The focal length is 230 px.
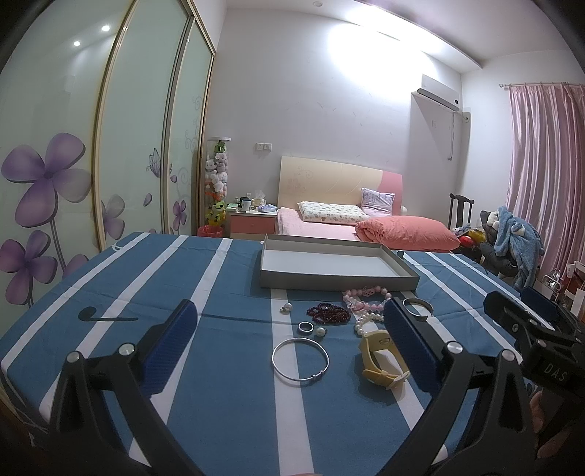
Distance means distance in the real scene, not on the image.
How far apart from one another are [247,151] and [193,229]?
3.376 ft

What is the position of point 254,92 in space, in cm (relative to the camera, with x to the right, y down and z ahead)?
(-41.0, -161.2, 207.0)

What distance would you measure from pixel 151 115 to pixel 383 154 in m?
2.436

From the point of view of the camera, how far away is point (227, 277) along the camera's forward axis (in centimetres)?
41.8

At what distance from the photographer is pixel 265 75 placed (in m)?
2.014

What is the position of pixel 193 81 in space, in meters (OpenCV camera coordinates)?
(-0.911, -1.455, 1.555)

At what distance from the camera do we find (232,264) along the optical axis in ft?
1.547

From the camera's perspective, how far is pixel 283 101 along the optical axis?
84.22 inches

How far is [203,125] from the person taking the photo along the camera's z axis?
6.871 feet

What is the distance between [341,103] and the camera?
2200 millimetres

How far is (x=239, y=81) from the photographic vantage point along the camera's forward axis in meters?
2.003

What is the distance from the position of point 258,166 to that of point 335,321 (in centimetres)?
225.7

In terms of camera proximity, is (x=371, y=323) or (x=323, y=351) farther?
(x=371, y=323)

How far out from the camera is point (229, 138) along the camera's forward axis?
6.843ft

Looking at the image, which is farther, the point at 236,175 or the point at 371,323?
the point at 236,175

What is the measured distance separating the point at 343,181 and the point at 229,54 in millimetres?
2046

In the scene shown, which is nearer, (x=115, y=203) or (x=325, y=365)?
(x=325, y=365)
